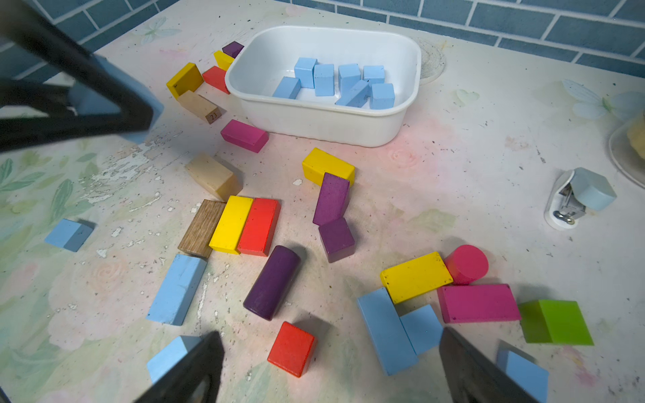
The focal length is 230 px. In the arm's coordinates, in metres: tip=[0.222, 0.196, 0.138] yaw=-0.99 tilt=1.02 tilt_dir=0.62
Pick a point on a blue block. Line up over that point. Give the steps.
Blue block: at (395, 351)
Going straight down, the gripper lands at: (337, 349)
Offset right in the image ~ 0.047 m
Offset up in the image ~ -0.001 m
Image right, in the arm's axes = (cos(yaw), sin(yaw)) = (cos(-0.99), sin(-0.99)) = (0.549, -0.836)
Image up, in the arm's axes = (-sin(yaw), cos(yaw)) = (0.836, 0.549)
Move = offset right * image right + offset up * image up = 0.047 * (0.549, -0.836) + (-0.001) * (0.836, 0.549) = (0.025, -0.040) m
Goal = tip + move = (0.222, 0.196) + (0.025, -0.040) = (0.247, 0.156) m
Distance to move = sqrt(0.025**2 + (-0.040)**2) = 0.047 m
Lined up before moving (within 0.02 m)? 0.047 >= 0.02, so no
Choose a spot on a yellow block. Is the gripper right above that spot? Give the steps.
Yellow block: at (422, 274)
Going straight down, the gripper lands at: (337, 349)
Offset right in the image ~ 0.081 m
Offset up in the image ~ 0.057 m
Image right, in the arm's axes = (cos(yaw), sin(yaw)) = (cos(-0.99), sin(-0.99)) = (0.549, -0.836)
Image up, in the arm's axes = (-sin(yaw), cos(yaw)) = (0.836, 0.549)
Move = offset right * image right + offset up * image up = 0.081 * (0.549, -0.836) + 0.057 * (0.836, 0.549) = (0.092, -0.036) m
Goal = tip + move = (0.222, 0.196) + (0.092, -0.036) = (0.314, 0.160) m
Distance to move = sqrt(0.092**2 + (-0.036)**2) = 0.099 m
Lined up (within 0.02 m)? 0.099 >= 0.02, so no
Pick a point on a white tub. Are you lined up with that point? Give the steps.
White tub: at (305, 116)
Going straight down, the gripper lands at: (337, 349)
Offset right in the image ~ -0.033 m
Offset up in the image ~ 0.234 m
Image right, in the arm's axes = (cos(yaw), sin(yaw)) = (cos(-0.99), sin(-0.99)) = (0.549, -0.836)
Image up, in the arm's axes = (-sin(yaw), cos(yaw)) = (0.836, 0.549)
Move = offset right * image right + offset up * image up = -0.033 * (0.549, -0.836) + 0.234 * (0.836, 0.549) = (0.178, 0.156) m
Goal = tip + move = (0.222, 0.196) + (0.178, 0.156) = (0.400, 0.352) m
Distance to move = sqrt(0.178**2 + 0.156**2) = 0.237 m
Lined up (within 0.02 m)? 0.237 >= 0.02, so no
